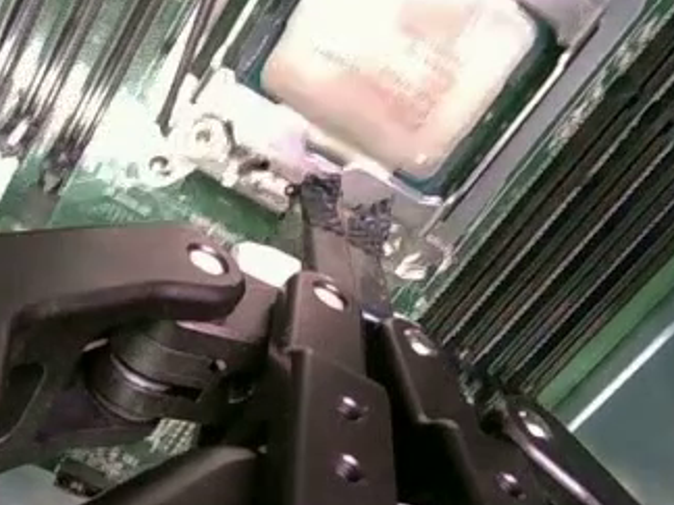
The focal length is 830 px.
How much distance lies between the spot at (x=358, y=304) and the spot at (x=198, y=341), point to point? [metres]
0.032

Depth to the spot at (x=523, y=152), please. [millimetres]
181

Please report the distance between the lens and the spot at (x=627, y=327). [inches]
8.1

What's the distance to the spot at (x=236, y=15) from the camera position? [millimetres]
163

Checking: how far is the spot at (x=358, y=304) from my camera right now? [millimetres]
131

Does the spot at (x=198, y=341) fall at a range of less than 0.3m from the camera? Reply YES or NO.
YES

